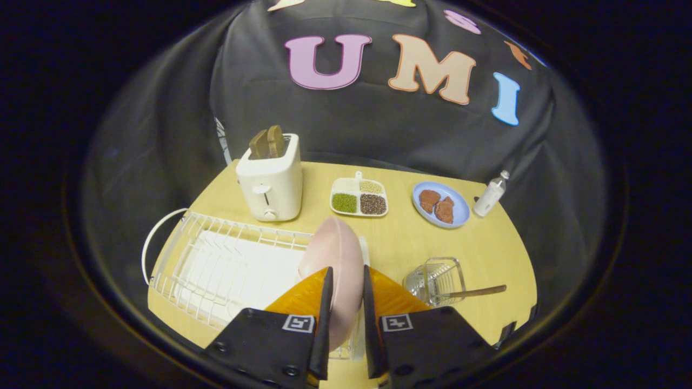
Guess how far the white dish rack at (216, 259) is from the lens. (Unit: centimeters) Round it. 30
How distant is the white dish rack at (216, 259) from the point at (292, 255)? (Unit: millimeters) 192
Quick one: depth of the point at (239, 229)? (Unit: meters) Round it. 0.37
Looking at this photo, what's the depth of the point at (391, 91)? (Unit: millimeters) 509
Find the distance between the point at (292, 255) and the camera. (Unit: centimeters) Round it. 34
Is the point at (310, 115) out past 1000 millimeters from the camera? no
